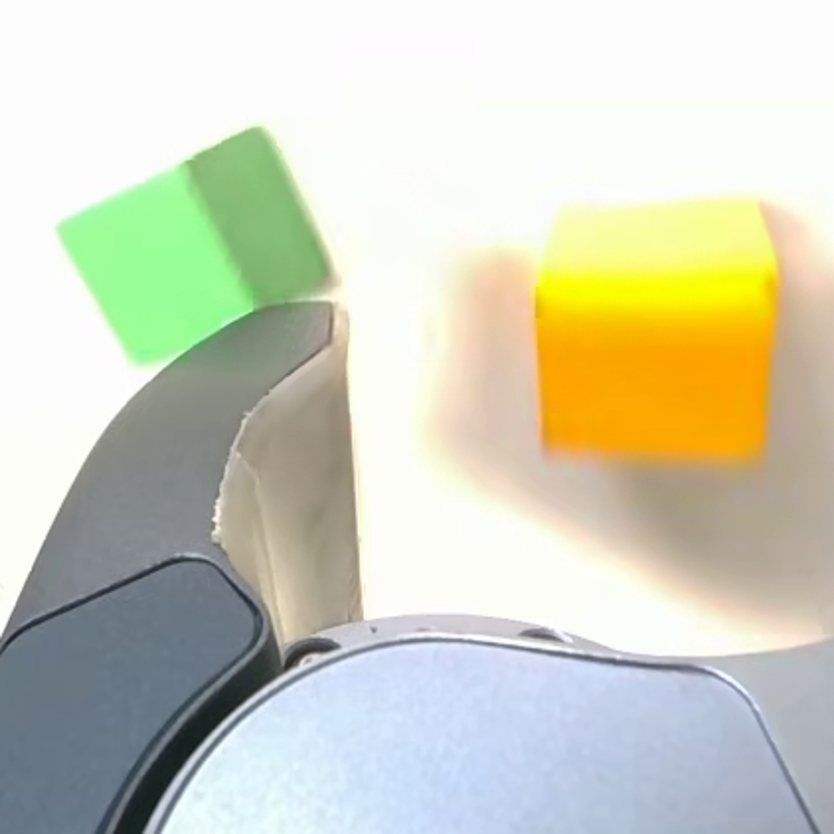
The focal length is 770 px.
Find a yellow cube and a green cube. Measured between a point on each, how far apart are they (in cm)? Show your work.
Yellow cube: pixel (657, 334), depth ≈ 13.6 cm
Green cube: pixel (196, 246), depth ≈ 16.1 cm
Offset across the image ≈ 8.8 cm
Depth offset = 16.1 − 13.6 = 2.5 cm
Straight-line distance = √(offset across the image² + depth offset²) = √(8.8² + 2.5²) = 9.1 cm
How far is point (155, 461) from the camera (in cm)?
8.6
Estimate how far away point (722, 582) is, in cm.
20.5
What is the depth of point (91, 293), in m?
0.176
